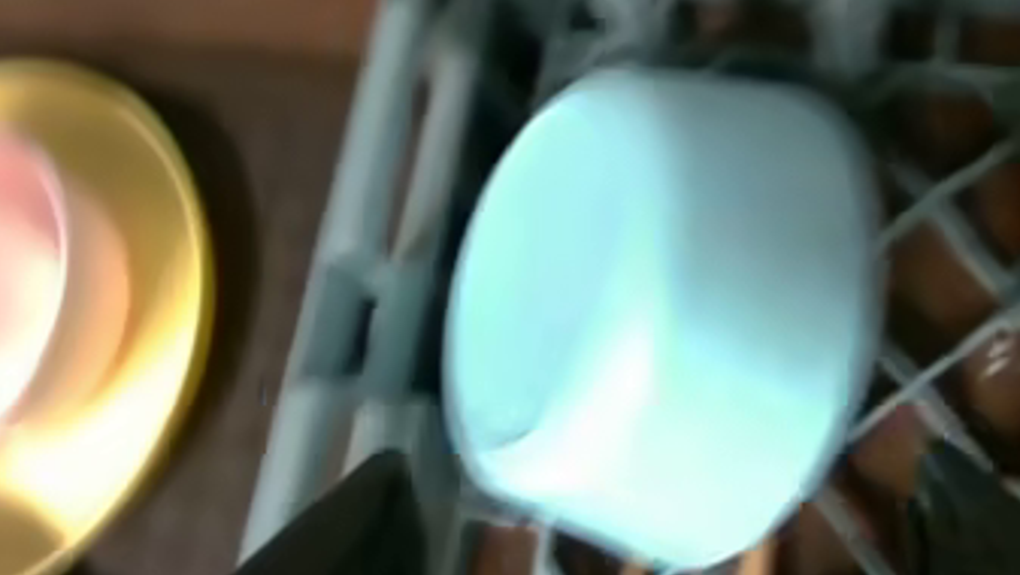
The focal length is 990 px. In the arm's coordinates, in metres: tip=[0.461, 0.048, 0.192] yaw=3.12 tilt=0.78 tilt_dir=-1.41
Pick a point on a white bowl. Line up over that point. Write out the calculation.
White bowl: at (664, 322)
Where the gripper would land: (739, 521)
Error right in the image ≈ -0.012 m
Error up in the image ≈ 0.036 m
Image right, in the arm's axes = (cos(yaw), sin(yaw)) = (cos(3.12), sin(3.12)) = (-1.000, 0.022)
Image up, in the arm's axes = (-sin(yaw), cos(yaw)) = (-0.022, -1.000)
Move = error right × image right + error up × image up = -0.012 × (-1.000, 0.022) + 0.036 × (-0.022, -1.000) = (0.011, -0.036) m
New position = tip + move = (0.461, 0.048) + (0.011, -0.036) = (0.472, 0.012) m
Distance to move = √(0.011² + (-0.036)²) = 0.038 m
Already lined up (within 0.02 m)? 0.038 ≥ 0.02, so no
